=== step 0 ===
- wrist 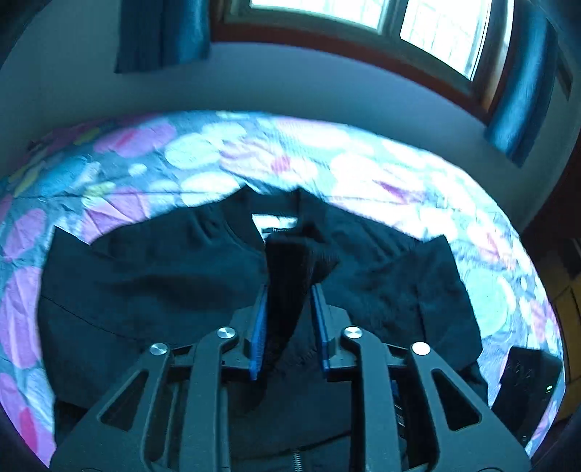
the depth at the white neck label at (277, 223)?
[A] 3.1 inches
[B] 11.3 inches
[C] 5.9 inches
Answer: [B]
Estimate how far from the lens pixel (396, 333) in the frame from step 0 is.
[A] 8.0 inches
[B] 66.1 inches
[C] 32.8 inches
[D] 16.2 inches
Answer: [A]
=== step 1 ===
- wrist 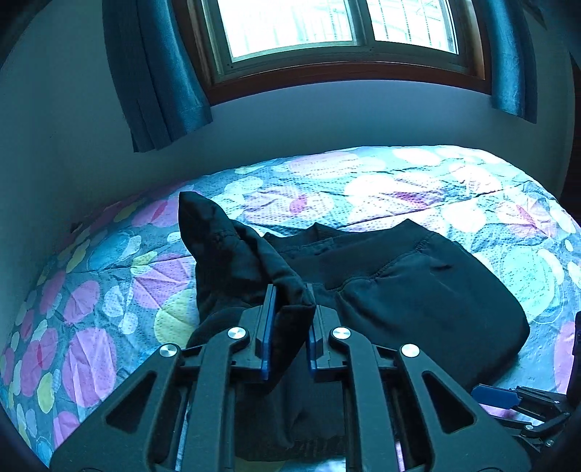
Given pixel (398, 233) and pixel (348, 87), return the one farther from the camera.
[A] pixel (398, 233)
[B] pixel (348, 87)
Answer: [B]
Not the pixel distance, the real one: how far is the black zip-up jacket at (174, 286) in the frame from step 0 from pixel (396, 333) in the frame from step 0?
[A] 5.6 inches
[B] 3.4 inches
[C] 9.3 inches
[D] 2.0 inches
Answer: [C]
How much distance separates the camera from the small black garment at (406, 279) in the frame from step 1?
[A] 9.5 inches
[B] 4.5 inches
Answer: [A]
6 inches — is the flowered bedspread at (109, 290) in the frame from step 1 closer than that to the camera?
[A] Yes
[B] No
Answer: [B]
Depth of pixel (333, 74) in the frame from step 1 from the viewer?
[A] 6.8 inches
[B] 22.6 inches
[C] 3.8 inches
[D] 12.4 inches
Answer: [B]
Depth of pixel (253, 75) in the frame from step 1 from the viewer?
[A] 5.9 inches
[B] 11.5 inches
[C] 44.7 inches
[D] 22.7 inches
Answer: [D]
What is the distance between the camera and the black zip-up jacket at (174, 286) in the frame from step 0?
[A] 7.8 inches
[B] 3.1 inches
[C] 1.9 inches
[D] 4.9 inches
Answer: [A]
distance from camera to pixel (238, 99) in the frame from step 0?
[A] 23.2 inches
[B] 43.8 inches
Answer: [A]
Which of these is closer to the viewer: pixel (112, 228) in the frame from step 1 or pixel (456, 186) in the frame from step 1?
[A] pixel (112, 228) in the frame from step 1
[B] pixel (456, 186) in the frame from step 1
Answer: [B]
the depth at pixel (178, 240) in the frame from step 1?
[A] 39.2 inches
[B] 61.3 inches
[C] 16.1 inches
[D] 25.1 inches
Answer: [C]
